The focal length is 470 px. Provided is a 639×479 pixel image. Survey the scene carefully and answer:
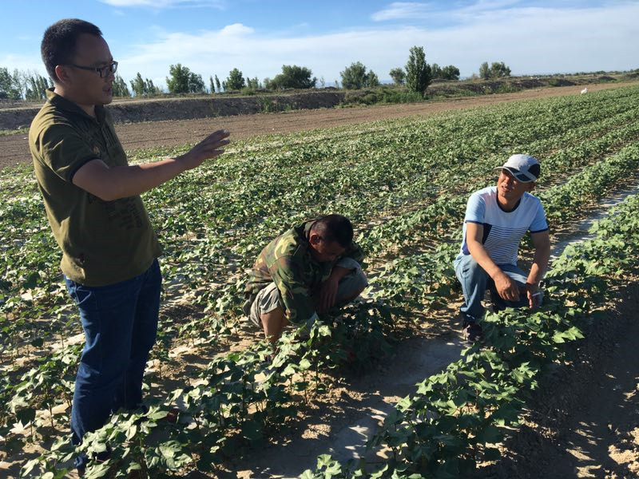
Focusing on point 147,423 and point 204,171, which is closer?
point 147,423

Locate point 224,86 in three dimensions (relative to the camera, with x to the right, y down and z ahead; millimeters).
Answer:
(-13746, -22029, 68375)

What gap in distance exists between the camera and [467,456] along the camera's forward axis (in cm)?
253

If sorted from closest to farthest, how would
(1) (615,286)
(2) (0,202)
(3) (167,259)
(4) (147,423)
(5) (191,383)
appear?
(4) (147,423) < (5) (191,383) < (1) (615,286) < (3) (167,259) < (2) (0,202)

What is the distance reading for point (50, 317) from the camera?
4812mm

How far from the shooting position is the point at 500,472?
2.50 metres

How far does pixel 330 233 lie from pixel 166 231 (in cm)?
459

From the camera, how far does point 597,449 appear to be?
270 centimetres

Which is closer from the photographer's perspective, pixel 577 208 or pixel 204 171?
pixel 577 208

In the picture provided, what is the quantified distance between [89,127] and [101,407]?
1.40 meters

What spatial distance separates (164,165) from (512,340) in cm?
232

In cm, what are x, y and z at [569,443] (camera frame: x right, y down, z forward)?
(144, 118, 275)

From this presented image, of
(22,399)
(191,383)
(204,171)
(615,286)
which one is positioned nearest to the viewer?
(22,399)

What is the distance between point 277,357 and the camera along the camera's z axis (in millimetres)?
2975

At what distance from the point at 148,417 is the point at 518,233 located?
292 centimetres

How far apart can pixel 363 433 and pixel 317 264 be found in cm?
123

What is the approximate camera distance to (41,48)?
2000 millimetres

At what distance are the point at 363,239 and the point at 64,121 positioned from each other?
3.92 m

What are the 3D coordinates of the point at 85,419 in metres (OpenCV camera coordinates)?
(-1.19, 0.91, 2.40)

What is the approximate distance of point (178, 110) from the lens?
36750 millimetres

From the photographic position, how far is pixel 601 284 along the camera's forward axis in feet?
12.3

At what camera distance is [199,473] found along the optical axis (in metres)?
2.65
